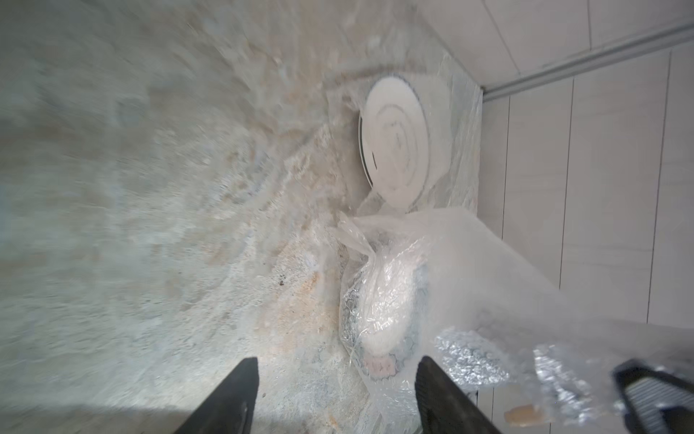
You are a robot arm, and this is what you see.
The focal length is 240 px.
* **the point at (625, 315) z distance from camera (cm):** 50.6
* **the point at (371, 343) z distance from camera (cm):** 31.3
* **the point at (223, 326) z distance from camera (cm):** 20.9
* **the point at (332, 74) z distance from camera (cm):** 27.6
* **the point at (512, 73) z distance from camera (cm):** 56.8
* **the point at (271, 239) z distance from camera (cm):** 23.5
